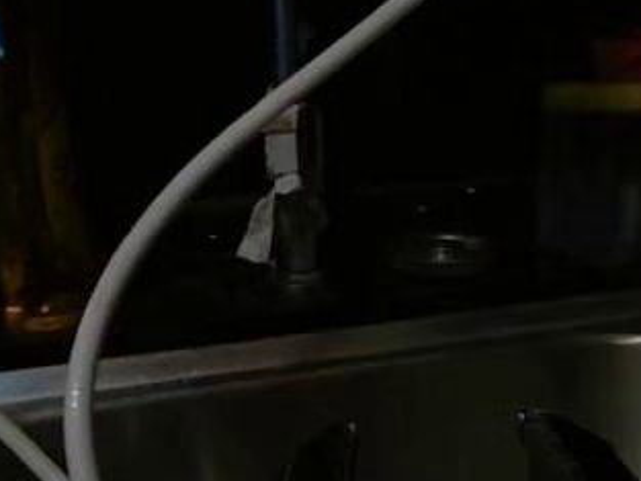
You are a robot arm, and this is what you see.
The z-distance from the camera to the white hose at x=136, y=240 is 0.361 m.
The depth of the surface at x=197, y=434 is 0.475 m.
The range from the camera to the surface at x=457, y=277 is 0.546 m.
